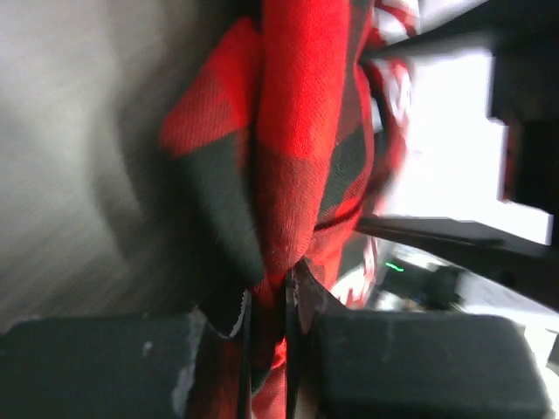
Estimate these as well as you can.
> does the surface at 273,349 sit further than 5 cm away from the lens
yes
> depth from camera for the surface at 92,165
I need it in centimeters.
7.8 cm
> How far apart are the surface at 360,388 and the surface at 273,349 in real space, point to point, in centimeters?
8.9 cm
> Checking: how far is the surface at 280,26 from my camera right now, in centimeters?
8.7 cm
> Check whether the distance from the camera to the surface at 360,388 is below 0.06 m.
yes
